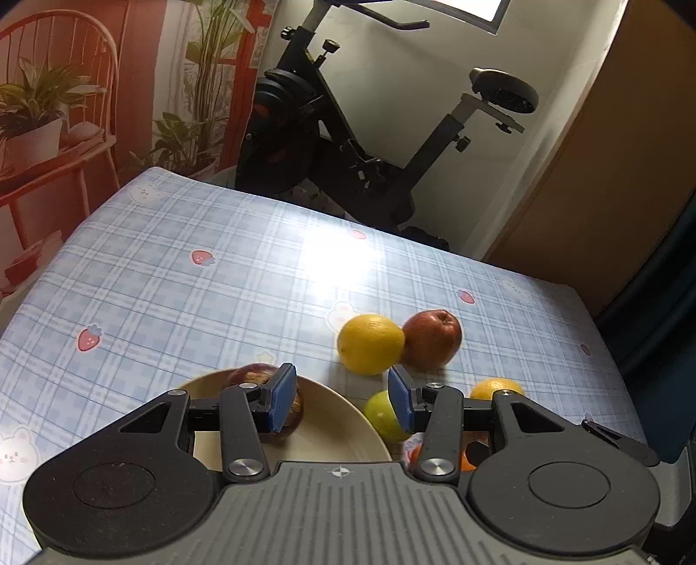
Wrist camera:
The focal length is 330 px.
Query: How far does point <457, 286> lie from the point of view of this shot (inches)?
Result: ~17.9 inches
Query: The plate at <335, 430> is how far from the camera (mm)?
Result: ~246 millimetres
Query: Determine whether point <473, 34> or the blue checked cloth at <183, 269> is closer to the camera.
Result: the blue checked cloth at <183, 269>
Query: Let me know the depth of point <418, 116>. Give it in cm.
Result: ~108.8 centimetres
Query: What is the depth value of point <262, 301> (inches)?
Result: ~13.0 inches
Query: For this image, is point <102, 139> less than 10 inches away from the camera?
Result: no
